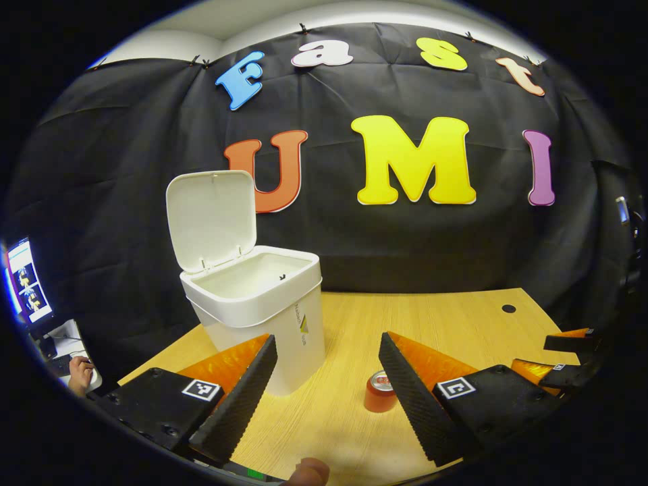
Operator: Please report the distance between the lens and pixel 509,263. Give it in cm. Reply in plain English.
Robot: From the viewpoint of this photo, pixel 509,263 is 51.8 cm away.
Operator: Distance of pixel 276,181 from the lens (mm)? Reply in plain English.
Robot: Looking through the camera, pixel 276,181 is about 624 mm away.
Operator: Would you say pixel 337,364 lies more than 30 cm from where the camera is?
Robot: Yes.
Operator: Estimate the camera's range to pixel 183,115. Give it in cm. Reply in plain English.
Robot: The camera sees pixel 183,115 at a depth of 66.9 cm.
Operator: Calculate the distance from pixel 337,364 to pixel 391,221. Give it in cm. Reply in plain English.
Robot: The estimated distance from pixel 391,221 to pixel 337,364 is 43.6 cm.
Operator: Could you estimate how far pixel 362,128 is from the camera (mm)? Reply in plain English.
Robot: From where the picture was taken, pixel 362,128 is about 525 mm away.
